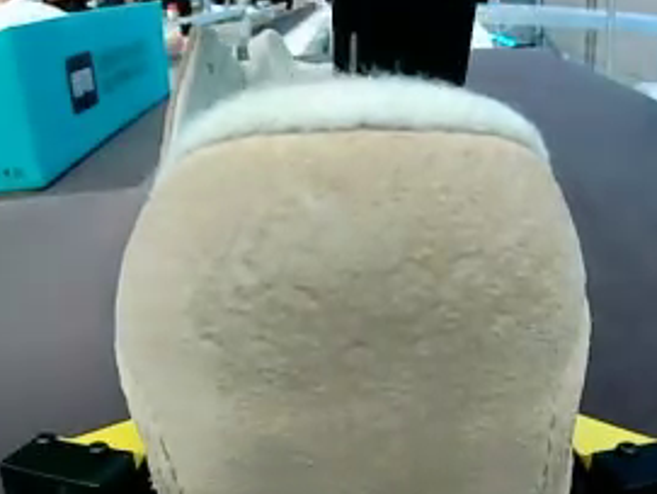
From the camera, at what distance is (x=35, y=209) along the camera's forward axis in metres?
0.348

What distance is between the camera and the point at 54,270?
0.265 meters

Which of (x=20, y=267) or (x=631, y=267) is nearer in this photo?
(x=631, y=267)

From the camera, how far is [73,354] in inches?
7.80

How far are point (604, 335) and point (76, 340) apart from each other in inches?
8.84

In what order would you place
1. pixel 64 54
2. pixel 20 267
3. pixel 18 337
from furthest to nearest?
pixel 64 54, pixel 20 267, pixel 18 337

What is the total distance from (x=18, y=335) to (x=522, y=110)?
480 mm

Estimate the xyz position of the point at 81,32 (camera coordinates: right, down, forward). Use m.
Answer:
(-0.246, -0.205, 0.430)

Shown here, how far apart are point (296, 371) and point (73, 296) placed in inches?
8.76

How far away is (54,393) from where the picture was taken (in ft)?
0.582

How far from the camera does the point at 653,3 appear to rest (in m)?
3.101

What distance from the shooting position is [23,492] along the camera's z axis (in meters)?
0.067

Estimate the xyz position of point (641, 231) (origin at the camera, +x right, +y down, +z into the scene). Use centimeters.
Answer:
(17.7, -0.7, 25.3)

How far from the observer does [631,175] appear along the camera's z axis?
12.71 inches

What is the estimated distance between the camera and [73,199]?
359 millimetres

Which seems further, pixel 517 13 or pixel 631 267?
pixel 517 13

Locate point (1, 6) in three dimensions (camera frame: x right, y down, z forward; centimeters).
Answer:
(-101.3, -70.6, 119.9)

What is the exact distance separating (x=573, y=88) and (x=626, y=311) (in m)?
0.486

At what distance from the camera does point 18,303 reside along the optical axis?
23.5 centimetres

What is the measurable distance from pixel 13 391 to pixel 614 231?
0.308 meters

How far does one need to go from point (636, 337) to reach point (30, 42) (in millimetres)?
456

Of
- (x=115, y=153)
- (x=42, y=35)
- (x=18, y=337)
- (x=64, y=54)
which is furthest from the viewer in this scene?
(x=115, y=153)

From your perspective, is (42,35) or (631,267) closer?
(631,267)
